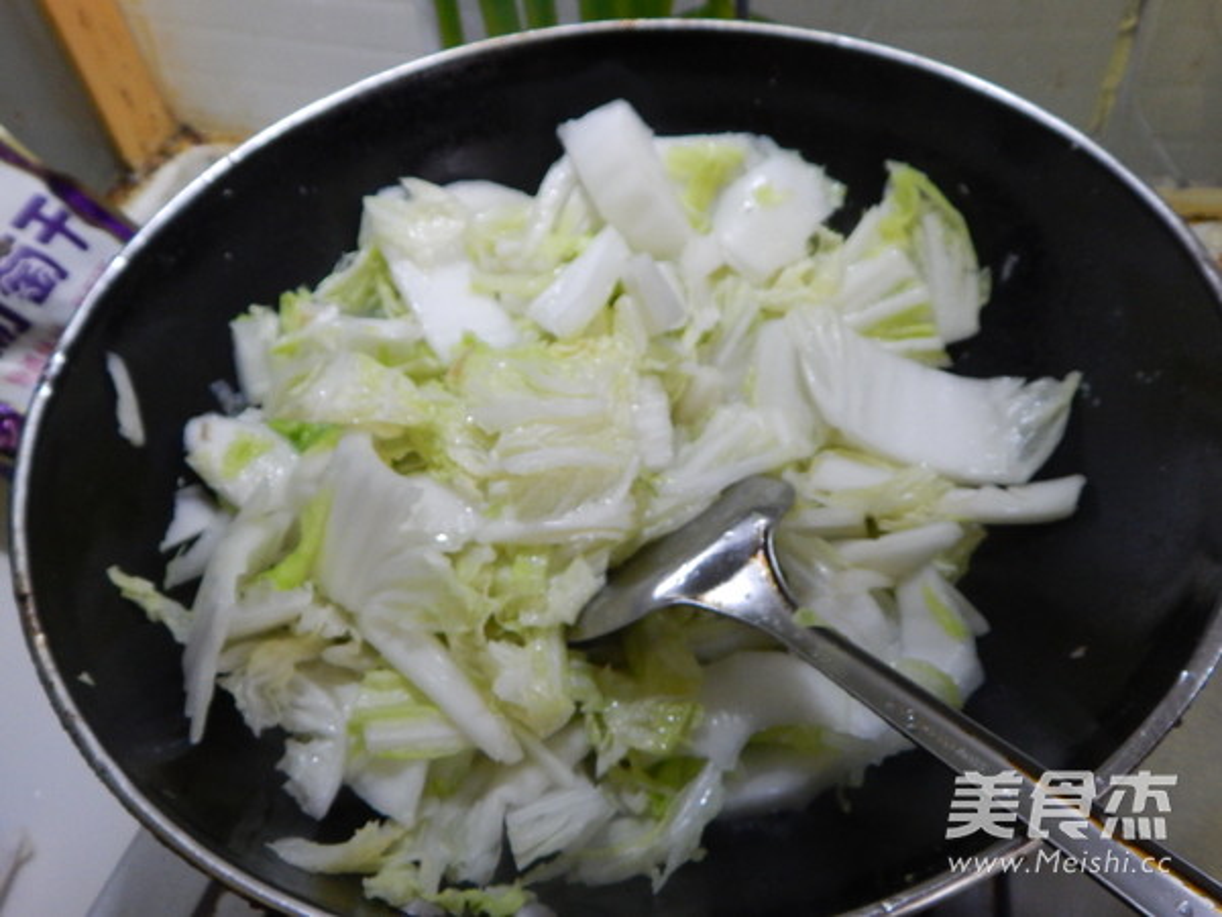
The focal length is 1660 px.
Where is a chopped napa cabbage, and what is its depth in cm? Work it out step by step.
Pixel: (931, 406)
Edges: (803, 361), (1053, 447)
Span in the image = √((1053 − 803)² + (447 − 361)²) = 264 px
Real span ≈ 7.5 cm
Depth = focal length × real span / span in the image = 1660 × 7.5 / 264 = 47.2 cm
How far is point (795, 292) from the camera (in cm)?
48.8
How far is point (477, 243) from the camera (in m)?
0.494
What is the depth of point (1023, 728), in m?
0.434
